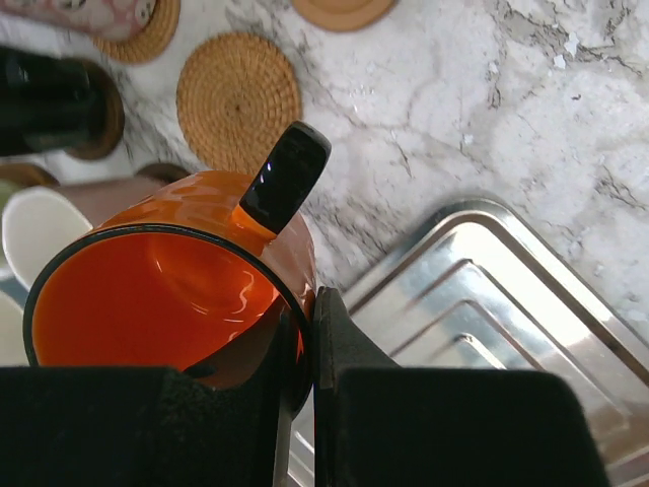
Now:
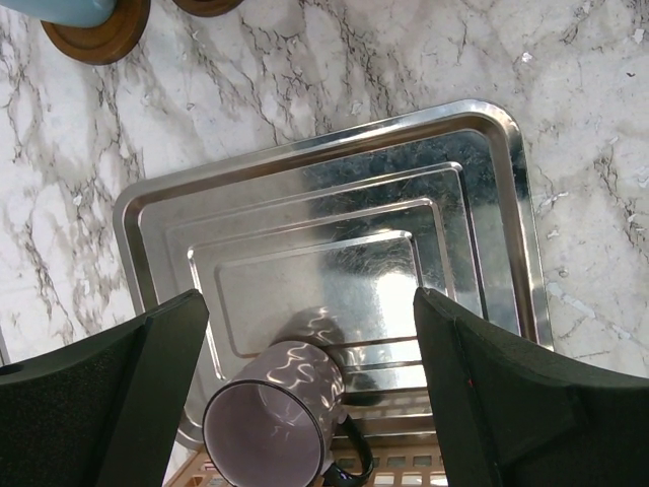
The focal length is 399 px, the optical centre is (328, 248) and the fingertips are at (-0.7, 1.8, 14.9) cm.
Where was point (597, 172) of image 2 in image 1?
[606, 195]
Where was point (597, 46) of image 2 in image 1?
[527, 92]
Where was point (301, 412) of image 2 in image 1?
out of view
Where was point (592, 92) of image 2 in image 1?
[550, 132]
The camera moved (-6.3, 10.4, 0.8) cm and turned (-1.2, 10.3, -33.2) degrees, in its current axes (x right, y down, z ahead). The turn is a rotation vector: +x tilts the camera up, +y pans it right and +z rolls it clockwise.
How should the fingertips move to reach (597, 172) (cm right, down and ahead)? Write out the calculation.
Match in image 1: (606, 195)
Lens distortion: small
With the camera's turn undone = (606, 195) rotated by (1.2, -10.3, 33.2) degrees = (501, 319)
Disparity in y = 319 - 172 = 147 px
Pixels from centre = 319 - 248 = 71 px
Depth = (focal length * move down - pixels from centre * move ahead) / disparity = (399 * 10.4 - 71 * 0.8) / 147 = (4149.6 - 56.8) / 147 = 4092.8 / 147 = 27.8 cm
Right of the camera: about 19.1 cm
Down from the camera: about -5.4 cm
From the fingertips = (right, down, depth) - fingertips = (19.1, -5.4, 27.8) - (-0.7, 1.8, 14.9) = (19.8, -7.2, 12.9) cm
Between the fingers? no
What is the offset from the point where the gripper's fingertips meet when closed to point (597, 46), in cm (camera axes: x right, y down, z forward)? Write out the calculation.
Match in image 1: (527, 92)
Lens distortion: small
With the camera's turn undone = (527, 92) rotated by (1.2, -10.3, 33.2) degrees = (498, 201)
Disparity in y = 201 - 46 = 155 px
Pixels from centre = 201 - 248 = -47 px
Depth = (focal length * move down - pixels from centre * move ahead) / disparity = (399 * 10.4 - (-47) * 0.8) / 155 = (4149.6 - (-37.6)) / 155 = 4187.2 / 155 = 27.0 cm
Right of the camera: about 18.5 cm
Down from the camera: about -13.9 cm
From the fingertips = (right, down, depth) - fingertips = (18.5, -13.9, 27.0) - (-0.7, 1.8, 14.9) = (19.2, -15.7, 12.1) cm
Between the fingers? no
